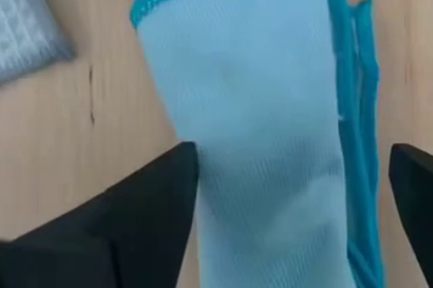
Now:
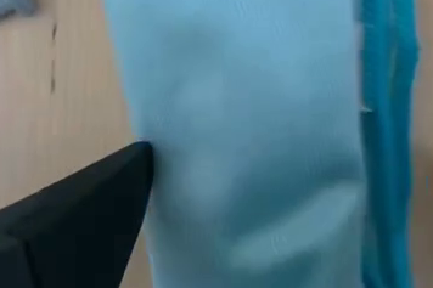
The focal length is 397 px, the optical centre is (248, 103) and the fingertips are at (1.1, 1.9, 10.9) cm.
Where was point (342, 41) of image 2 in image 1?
[325, 68]
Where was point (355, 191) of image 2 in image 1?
[336, 184]
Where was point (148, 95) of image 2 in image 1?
[184, 111]
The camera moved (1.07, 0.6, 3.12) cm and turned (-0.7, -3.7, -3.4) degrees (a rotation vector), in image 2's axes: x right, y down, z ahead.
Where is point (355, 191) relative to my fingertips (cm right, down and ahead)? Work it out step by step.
Same point in image 1: (336, 184)
Lens distortion: small
Without the rotation = (336, 184) rotated by (0.7, 3.7, 3.4) degrees = (358, 186)
Disparity in y = 186 − 191 = -5 px, too small to triangulate
Depth ≈ 10.0 cm
Right of the camera = (x − centre x) × depth / focal length = (355 − 248) × 10.0 / 397 = 2.7 cm
Down from the camera = (y − centre y) × depth / focal length = (191 − 103) × 10.0 / 397 = 2.2 cm
Offset = (right, down, depth) − fingertips = (2.7, 2.2, 10.0) − (1.1, 1.9, 10.9) = (1.6, 0.3, -0.9) cm
Between the fingers? yes
